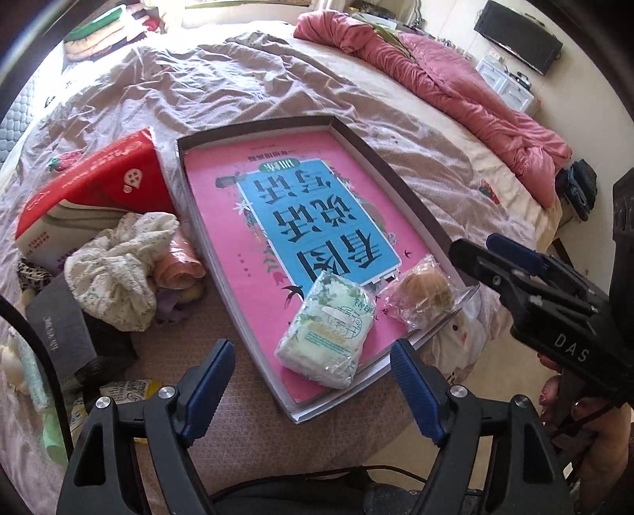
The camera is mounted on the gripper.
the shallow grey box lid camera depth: 27.1 centimetres.
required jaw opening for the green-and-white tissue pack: 5.1 centimetres.
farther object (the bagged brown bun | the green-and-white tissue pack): The bagged brown bun.
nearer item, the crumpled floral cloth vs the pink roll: The crumpled floral cloth.
